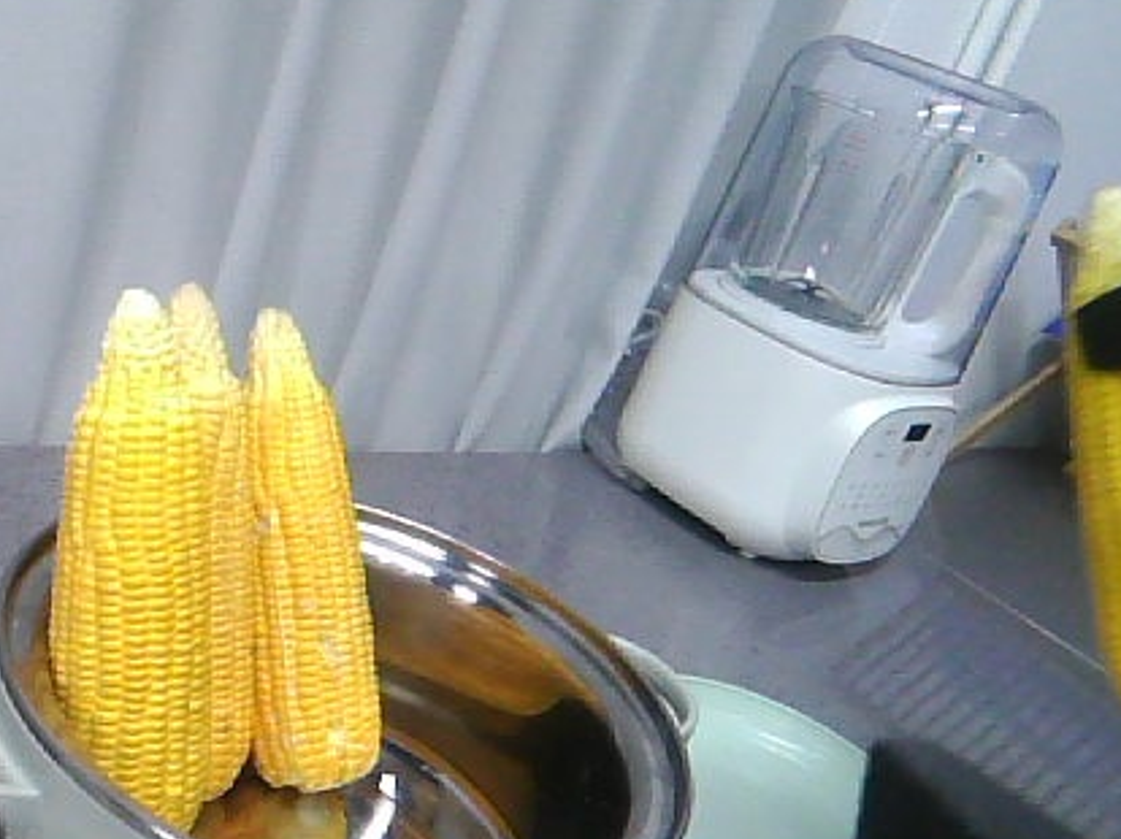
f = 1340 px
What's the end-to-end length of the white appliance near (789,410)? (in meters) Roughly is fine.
About 0.36 meters

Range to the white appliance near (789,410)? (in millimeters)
About 961 millimeters

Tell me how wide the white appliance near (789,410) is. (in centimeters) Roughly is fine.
About 21 centimeters

